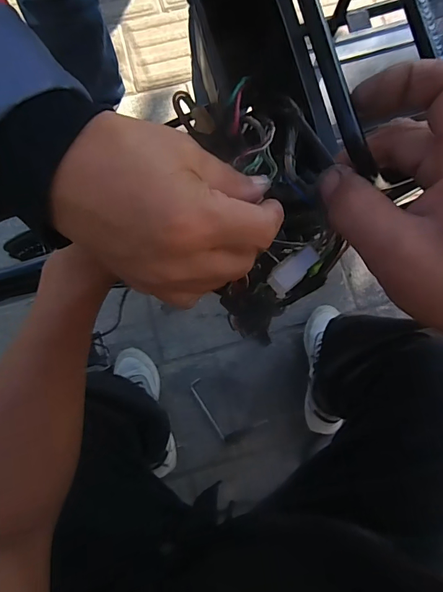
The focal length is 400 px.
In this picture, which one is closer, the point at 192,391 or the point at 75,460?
the point at 75,460

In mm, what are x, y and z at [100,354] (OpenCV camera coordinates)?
(-246, 120, 825)

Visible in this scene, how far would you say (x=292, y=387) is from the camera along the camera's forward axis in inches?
34.93

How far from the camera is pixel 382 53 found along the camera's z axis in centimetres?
31.5

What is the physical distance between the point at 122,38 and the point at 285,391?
1006mm

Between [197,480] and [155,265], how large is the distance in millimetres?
798

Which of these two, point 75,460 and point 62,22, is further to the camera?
point 62,22

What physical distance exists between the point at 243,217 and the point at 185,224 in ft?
0.094

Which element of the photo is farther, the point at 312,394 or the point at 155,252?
the point at 312,394

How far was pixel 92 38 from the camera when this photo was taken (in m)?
0.788

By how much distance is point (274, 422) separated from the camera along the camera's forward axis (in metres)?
0.887

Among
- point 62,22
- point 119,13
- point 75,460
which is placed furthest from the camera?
point 119,13

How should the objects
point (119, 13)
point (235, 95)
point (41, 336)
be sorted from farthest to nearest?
point (119, 13) → point (41, 336) → point (235, 95)

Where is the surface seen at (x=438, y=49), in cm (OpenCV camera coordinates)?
(13.4, -15.1, 24.0)

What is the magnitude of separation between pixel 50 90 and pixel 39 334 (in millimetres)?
182

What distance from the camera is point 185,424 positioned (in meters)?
0.888

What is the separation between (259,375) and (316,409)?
0.147 meters

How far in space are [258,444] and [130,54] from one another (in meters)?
1.032

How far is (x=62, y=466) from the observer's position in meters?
0.331

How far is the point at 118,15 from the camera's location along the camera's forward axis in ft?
3.633

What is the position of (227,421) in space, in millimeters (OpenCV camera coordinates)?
(14, 276, 893)

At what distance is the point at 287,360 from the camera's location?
0.890 meters

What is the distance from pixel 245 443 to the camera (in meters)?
0.886
